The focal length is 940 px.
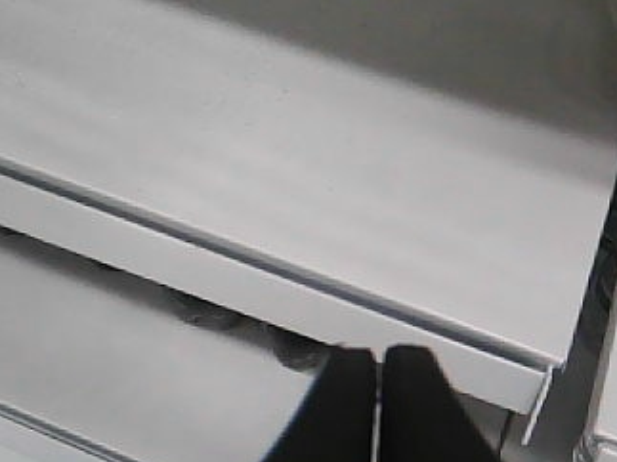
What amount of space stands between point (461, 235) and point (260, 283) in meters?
0.095

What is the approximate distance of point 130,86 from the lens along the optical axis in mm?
500

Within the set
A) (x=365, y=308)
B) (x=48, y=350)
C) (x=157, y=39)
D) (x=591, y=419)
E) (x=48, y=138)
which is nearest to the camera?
(x=591, y=419)

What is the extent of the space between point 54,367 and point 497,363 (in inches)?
18.28

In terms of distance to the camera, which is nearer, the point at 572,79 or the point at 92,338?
the point at 572,79

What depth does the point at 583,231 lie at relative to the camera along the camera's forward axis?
0.439 m

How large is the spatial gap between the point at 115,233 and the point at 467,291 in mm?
165

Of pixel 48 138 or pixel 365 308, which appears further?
pixel 48 138

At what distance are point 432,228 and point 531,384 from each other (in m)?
0.087

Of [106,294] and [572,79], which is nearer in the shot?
[572,79]

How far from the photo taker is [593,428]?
0.376m

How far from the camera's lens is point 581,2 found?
55.4 cm

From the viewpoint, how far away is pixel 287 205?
448 millimetres

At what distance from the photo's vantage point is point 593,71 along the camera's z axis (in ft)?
1.685

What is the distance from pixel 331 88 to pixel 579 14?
16.4cm

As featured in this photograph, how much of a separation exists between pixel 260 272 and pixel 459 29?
20.4 centimetres

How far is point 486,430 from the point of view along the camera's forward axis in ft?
2.350

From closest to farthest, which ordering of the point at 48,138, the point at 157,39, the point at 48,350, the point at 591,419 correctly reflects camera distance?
the point at 591,419, the point at 48,138, the point at 157,39, the point at 48,350

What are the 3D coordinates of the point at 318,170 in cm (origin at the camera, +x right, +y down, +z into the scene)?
(0.5, -2.9, 46.3)

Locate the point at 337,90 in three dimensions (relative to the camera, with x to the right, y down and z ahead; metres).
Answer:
(0.015, -0.074, 0.500)

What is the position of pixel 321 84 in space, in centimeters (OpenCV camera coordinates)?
(0.7, -7.8, 50.3)

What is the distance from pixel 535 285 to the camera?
1.379 ft

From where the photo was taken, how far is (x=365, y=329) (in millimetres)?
419
